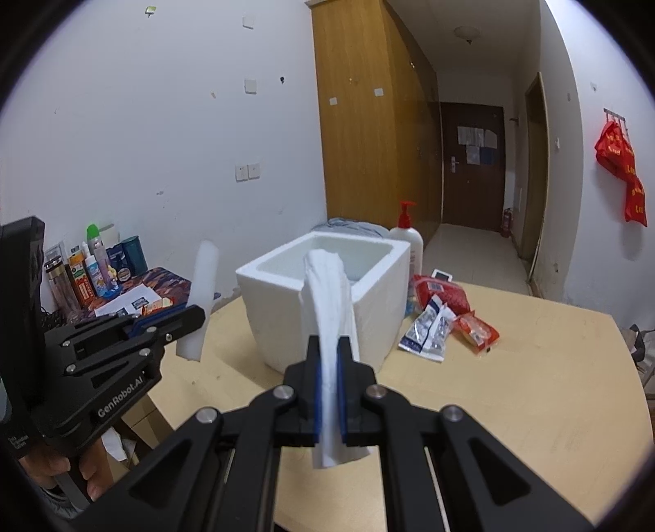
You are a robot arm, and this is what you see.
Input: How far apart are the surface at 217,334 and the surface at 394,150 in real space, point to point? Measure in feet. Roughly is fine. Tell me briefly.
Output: Looks like 5 feet.
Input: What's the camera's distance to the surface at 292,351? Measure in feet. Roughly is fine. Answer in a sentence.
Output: It's roughly 1 foot from the lens.
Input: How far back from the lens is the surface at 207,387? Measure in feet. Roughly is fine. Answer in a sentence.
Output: It's 1 foot away.
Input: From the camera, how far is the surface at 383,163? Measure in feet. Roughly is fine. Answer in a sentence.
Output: It's roughly 5 feet from the lens.
